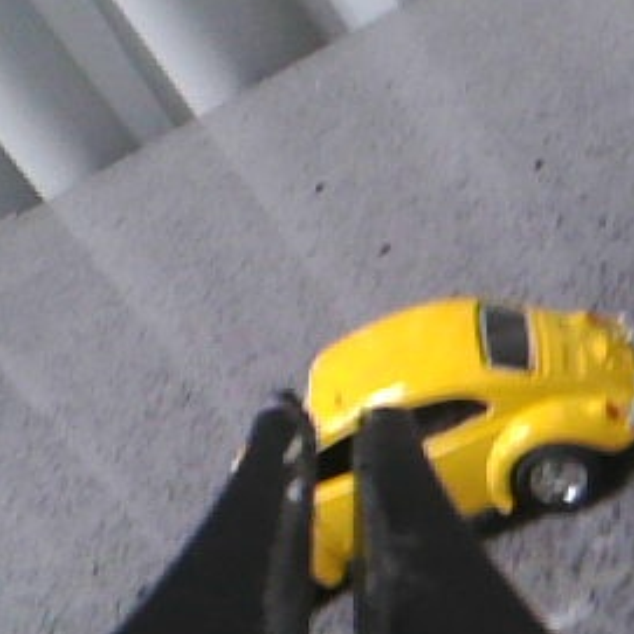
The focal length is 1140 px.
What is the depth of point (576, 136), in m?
0.378
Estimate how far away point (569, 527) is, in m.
0.235
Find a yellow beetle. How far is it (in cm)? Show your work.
Pixel: (520, 394)
Edges: (428, 301), (495, 508)
Size in pixels = √((495 − 428)² + (508 − 301)²) = 218 px
Physical size ≈ 4.6 cm
Depth = focal length × physical size / size in pixels = 1140 × 4.6 / 218 = 24.1 cm
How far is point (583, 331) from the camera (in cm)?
25.0
